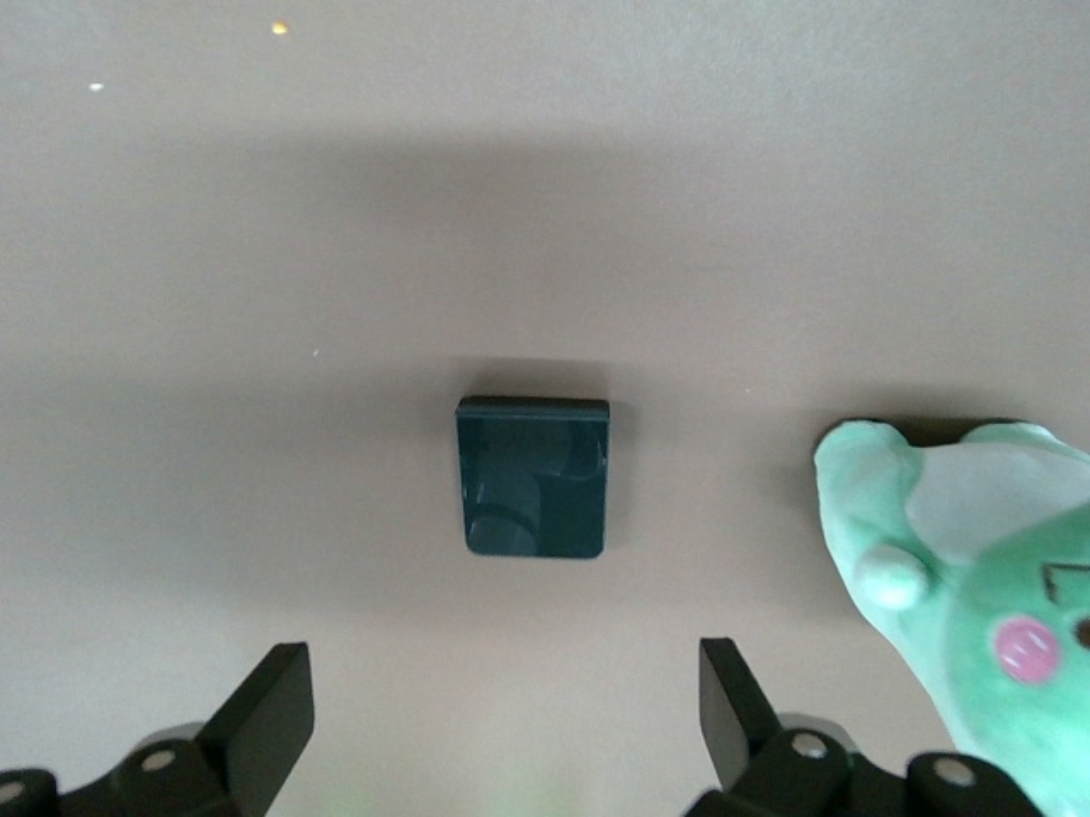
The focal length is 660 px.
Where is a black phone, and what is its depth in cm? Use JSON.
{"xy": [533, 477], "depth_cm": 31.7}
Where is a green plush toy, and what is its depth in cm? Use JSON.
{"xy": [988, 596], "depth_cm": 18.9}
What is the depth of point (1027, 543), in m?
0.189
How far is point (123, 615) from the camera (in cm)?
39.6
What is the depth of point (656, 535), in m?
0.340
